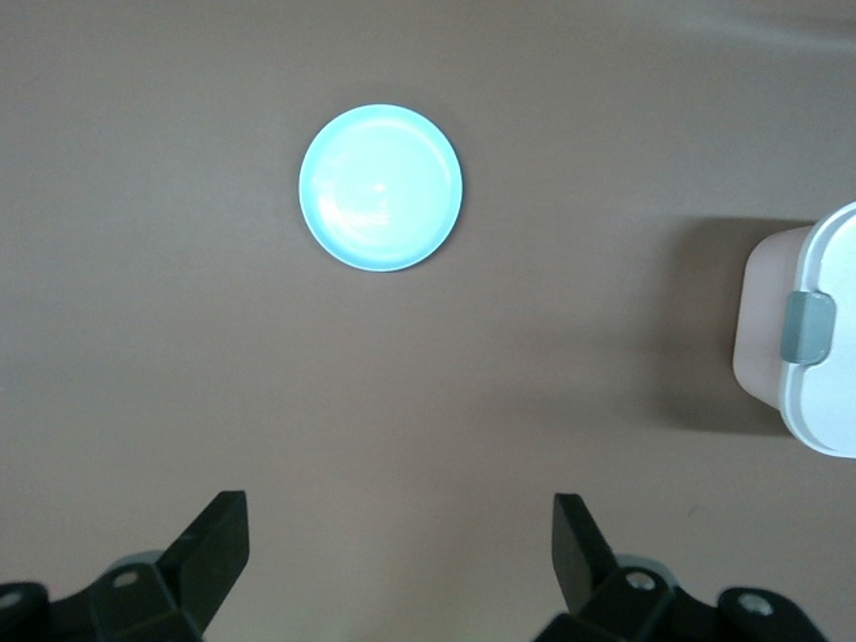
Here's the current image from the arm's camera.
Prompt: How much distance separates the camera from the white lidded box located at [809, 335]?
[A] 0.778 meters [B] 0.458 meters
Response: B

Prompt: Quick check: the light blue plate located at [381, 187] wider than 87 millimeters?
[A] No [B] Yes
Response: B

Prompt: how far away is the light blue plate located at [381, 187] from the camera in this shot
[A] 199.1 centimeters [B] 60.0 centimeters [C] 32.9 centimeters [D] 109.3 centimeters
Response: B

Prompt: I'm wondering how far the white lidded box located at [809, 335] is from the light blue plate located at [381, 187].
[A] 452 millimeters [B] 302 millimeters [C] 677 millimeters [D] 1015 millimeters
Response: A

